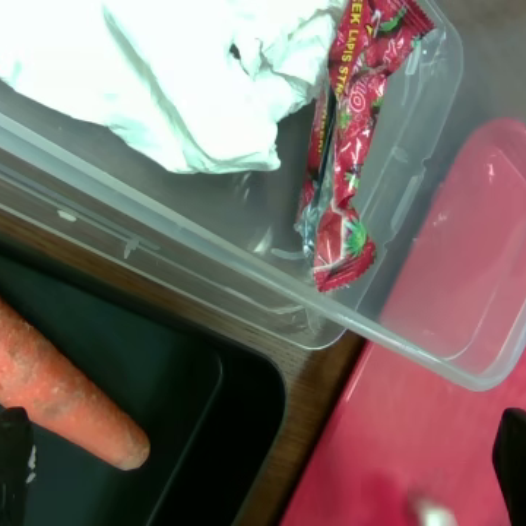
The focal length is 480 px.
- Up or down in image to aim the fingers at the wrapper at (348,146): Up.
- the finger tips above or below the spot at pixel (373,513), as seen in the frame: Above.
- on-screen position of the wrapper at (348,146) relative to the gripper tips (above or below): Above.
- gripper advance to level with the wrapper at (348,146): 14.1 cm.
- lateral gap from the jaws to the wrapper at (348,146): Right: 3.6 cm.
